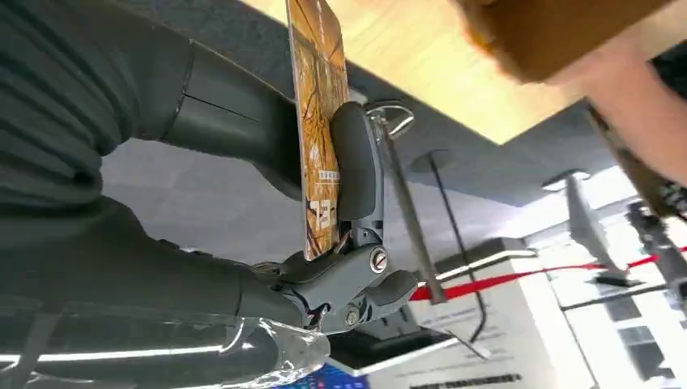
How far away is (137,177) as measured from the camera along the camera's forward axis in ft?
5.34

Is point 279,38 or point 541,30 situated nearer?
point 541,30

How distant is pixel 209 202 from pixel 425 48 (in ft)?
6.20

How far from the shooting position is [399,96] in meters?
1.60

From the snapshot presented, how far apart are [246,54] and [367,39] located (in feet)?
3.31

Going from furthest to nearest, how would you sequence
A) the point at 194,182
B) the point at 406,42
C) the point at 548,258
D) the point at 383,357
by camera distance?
the point at 548,258
the point at 194,182
the point at 383,357
the point at 406,42

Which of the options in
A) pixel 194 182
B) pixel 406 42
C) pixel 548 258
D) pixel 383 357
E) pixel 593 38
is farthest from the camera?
pixel 548 258

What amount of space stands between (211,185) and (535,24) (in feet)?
6.11

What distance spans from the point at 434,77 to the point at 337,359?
79.3 centimetres

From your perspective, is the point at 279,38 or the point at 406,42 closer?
the point at 406,42

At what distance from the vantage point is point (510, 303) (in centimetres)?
427.3

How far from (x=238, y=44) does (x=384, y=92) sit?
25.93 inches

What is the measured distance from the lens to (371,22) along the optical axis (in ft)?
0.96

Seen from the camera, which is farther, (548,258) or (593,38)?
(548,258)

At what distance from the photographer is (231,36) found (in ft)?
3.65

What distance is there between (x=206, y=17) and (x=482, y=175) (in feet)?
7.32

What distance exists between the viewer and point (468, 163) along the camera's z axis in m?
2.42

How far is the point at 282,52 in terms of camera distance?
1.21 meters

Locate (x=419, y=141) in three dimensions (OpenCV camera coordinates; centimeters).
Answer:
(42.8, -31.7, 200.0)

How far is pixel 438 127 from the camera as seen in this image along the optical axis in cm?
191.2

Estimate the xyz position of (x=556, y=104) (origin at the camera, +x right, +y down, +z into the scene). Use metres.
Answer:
(0.293, -0.128, 0.480)

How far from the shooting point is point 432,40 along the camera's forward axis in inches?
12.82

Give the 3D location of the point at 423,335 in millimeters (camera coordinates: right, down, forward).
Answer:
(257, 451, 1134)
